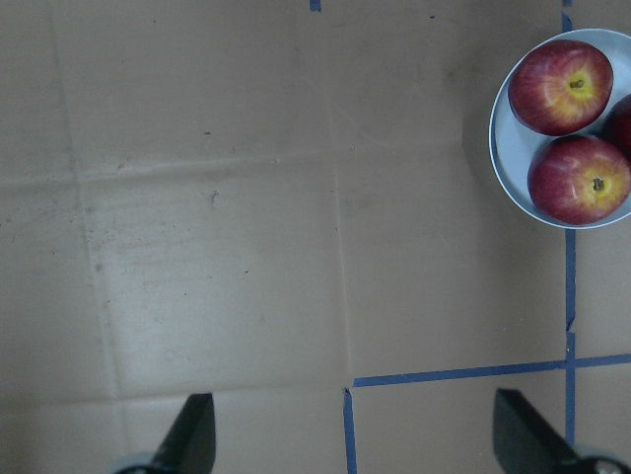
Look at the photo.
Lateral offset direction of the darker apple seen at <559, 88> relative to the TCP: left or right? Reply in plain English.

To bring the tool in line with the darker apple seen at <559, 88>, nudge it right.

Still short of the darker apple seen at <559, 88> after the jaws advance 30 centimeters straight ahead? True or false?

false

